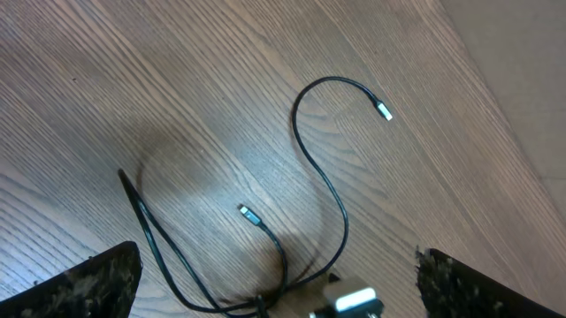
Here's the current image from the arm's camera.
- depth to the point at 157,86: 306 millimetres
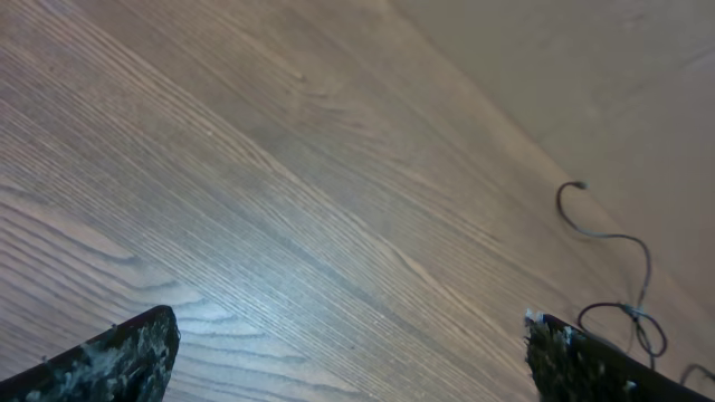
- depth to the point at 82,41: 343 millimetres
